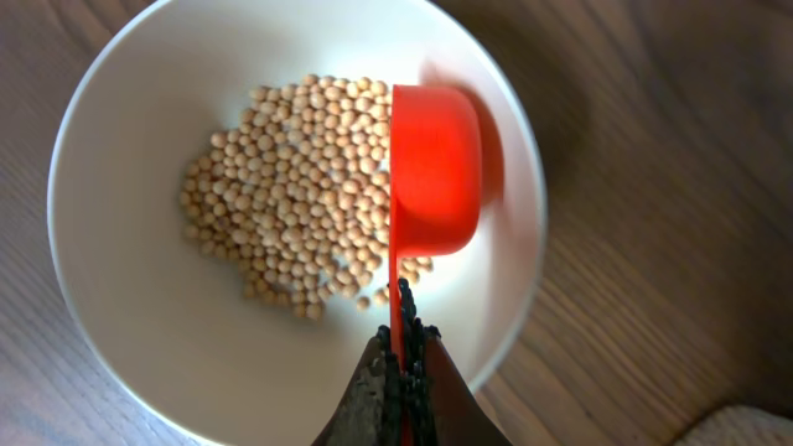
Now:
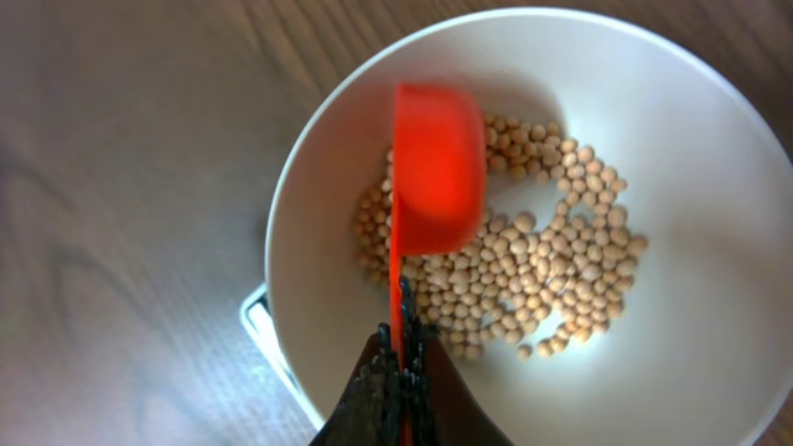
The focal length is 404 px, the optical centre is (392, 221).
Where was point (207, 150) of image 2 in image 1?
[22, 146]
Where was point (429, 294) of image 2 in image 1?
[265, 257]
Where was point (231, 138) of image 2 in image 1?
[48, 130]
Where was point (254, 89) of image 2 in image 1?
[66, 74]
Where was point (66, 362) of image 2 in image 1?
out of view
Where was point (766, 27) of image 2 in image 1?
out of view
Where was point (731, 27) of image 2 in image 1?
out of view
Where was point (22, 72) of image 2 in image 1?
out of view
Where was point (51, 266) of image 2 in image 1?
out of view
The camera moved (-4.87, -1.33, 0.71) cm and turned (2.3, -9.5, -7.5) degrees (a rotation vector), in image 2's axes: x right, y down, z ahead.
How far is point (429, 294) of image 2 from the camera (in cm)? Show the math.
Match in image 1: (265, 257)
Lens distortion: small
Corrected for the turn = (265, 257) rotated by (-2.3, 9.5, 7.5) degrees = (331, 260)
Shift in x = 331 - 429 = -98 px
Pixels from centre = 331 - 392 = -61 px
Depth = (focal length · move right - pixels from centre · move ahead) / shift = (404 · (-4.87) - (-61) · 0.71) / (-98) = (-1967.48 - (-43.31)) / (-98) = -1924.17 / (-98) = 19.6 cm
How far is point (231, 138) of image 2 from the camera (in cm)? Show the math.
Match in image 1: (48, 130)
Lens distortion: small
Corrected for the turn = (48, 130) rotated by (-2.3, 9.5, 7.5) degrees = (164, 121)
Shift in x = 164 - 231 = -67 px
Pixels from centre = 164 - 392 = -228 px
Depth = (focal length · move right - pixels from centre · move ahead) / shift = (404 · (-4.87) - (-228) · 0.71) / (-67) = (-1967.48 - (-161.88)) / (-67) = -1805.6 / (-67) = 26.9 cm
